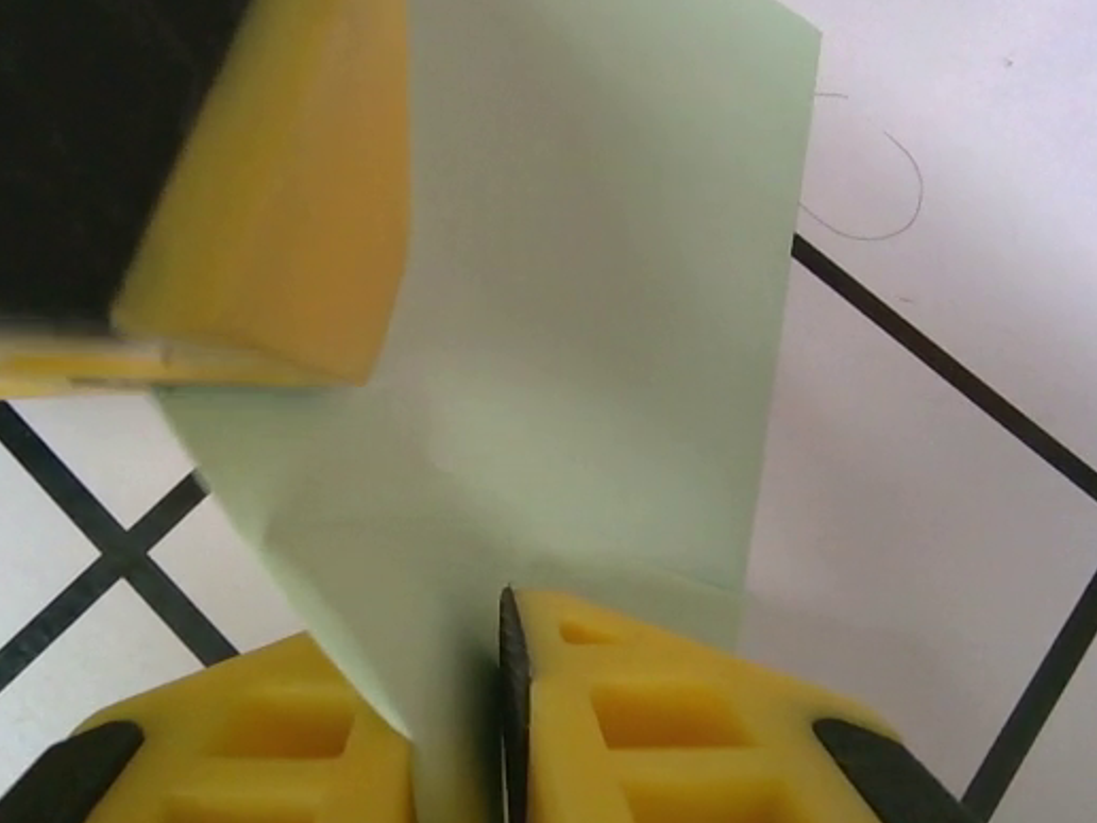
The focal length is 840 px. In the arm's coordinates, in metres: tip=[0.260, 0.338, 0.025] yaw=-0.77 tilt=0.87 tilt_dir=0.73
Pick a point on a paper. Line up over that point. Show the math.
Paper: at (553, 430)
Spot straight below the gripper: (465, 645)
Gap right in the image ~ 0.012 m
Gap up in the image ~ 0.027 m
Image right, in the arm's axes = (cos(yaw), sin(yaw)) = (cos(-0.77), sin(-0.77)) = (0.718, -0.696)
Image up, in the arm's axes = (-sin(yaw), cos(yaw)) = (0.696, 0.718)
Move = gap right * image right + gap up * image up = 0.012 * (0.718, -0.696) + 0.027 * (0.696, 0.718) = (0.027, 0.011) m
Target = tip + move = (0.260, 0.338) + (0.027, 0.011) = (0.287, 0.349) m
Length of the move = sqrt(0.027**2 + 0.011**2) = 0.029 m
Already lined up (within 0.02 m)? 0.029 >= 0.02, so no
